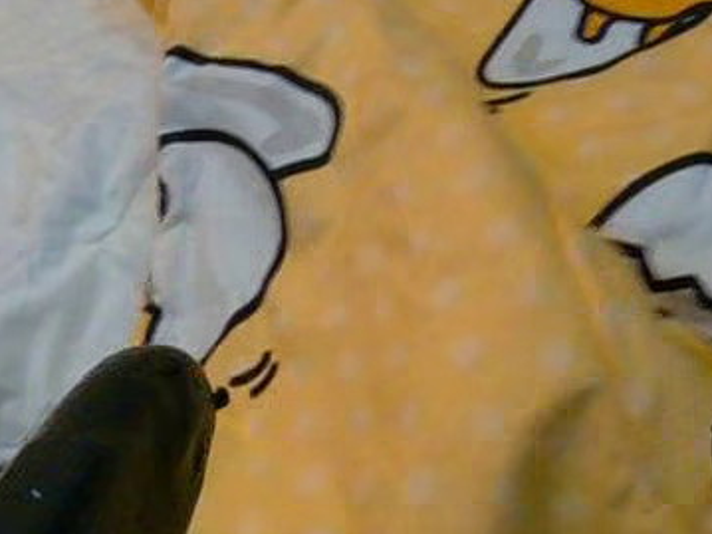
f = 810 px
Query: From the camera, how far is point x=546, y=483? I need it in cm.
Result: 22.7cm
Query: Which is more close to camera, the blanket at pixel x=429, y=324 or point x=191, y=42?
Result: The blanket at pixel x=429, y=324
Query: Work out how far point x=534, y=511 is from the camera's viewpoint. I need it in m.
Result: 0.226m
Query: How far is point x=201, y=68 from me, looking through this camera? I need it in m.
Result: 0.400m
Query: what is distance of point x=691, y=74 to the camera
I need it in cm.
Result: 36.4cm
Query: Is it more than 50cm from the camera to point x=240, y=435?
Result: No
